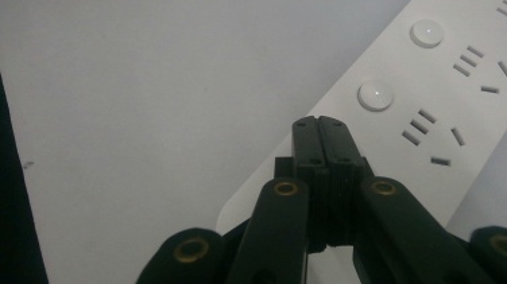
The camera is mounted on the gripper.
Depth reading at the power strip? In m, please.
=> Roughly 0.125m.
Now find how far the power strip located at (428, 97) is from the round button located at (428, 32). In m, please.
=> Roughly 0.033m.
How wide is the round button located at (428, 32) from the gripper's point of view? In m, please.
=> Roughly 0.014m.
